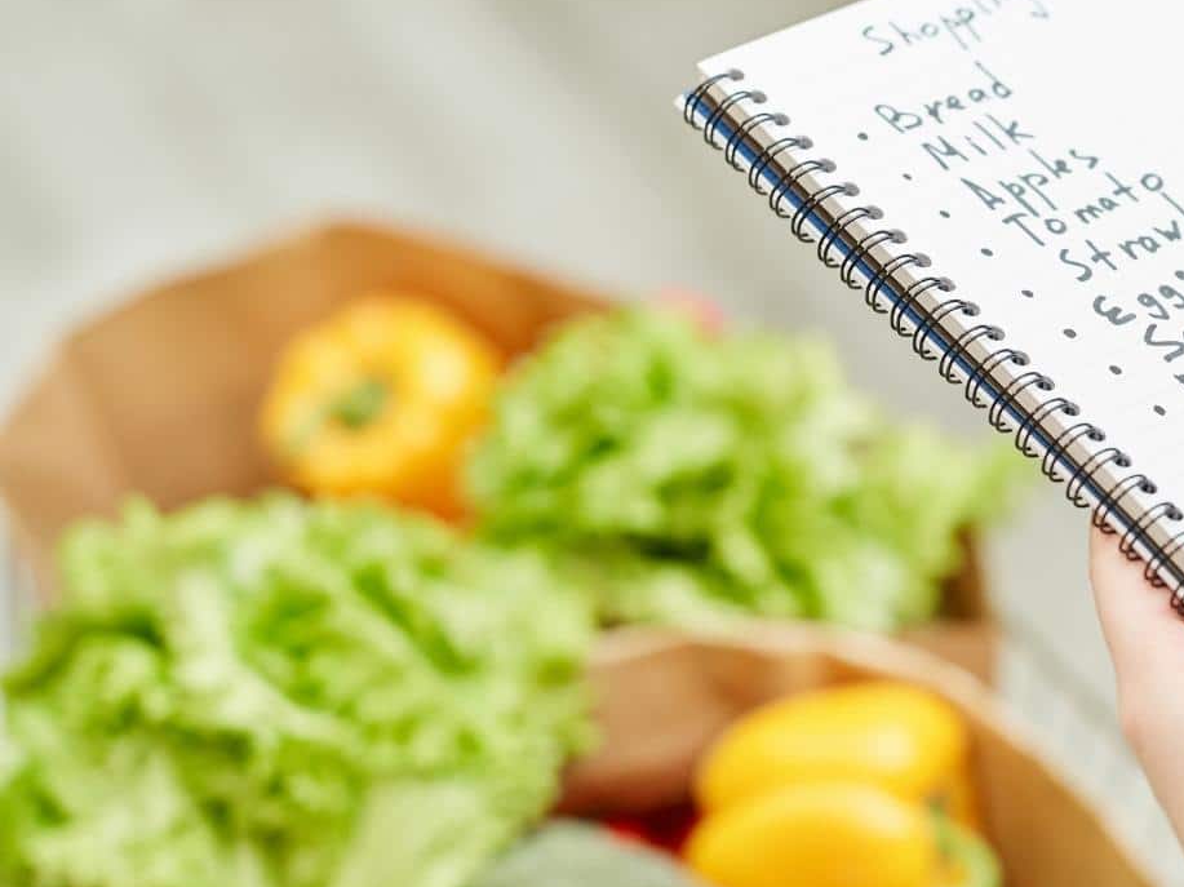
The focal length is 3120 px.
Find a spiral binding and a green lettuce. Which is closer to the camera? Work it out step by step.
Spiral binding: at (989, 371), depth ≈ 78.0 cm
Green lettuce: at (723, 479), depth ≈ 129.8 cm
Depths: 78.0 < 129.8
Closer: spiral binding
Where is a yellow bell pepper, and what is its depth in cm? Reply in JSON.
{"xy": [845, 876], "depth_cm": 114.6}
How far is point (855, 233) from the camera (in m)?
0.788
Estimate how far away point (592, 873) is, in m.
1.128
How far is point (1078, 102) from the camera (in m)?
0.829
